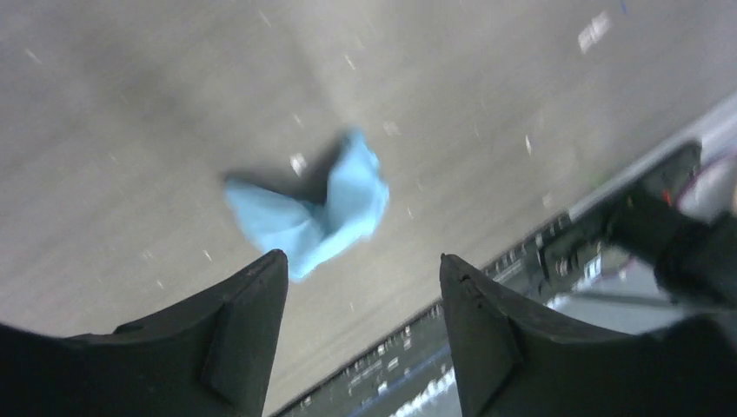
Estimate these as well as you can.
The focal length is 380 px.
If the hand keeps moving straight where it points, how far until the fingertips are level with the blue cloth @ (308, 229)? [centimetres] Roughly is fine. Approximately 5 centimetres.
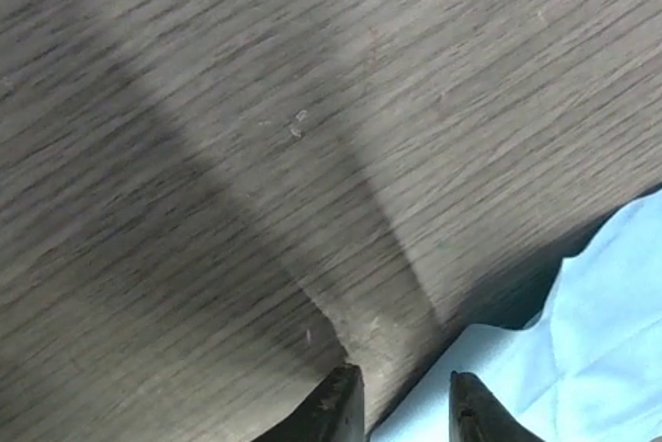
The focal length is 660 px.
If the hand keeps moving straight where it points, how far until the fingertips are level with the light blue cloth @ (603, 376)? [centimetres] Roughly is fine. Approximately 3 centimetres.
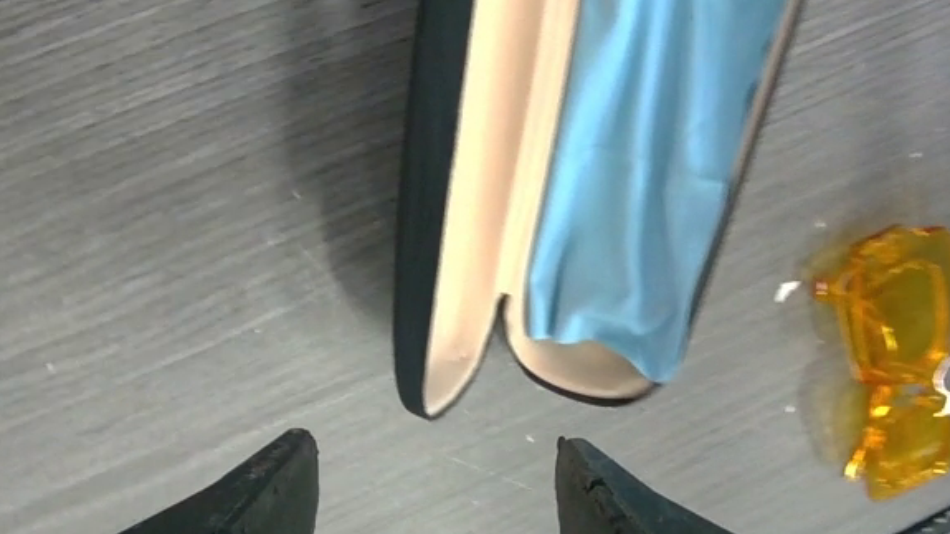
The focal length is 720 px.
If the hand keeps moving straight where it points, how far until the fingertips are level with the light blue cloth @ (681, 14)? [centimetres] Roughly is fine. Approximately 10 centimetres.
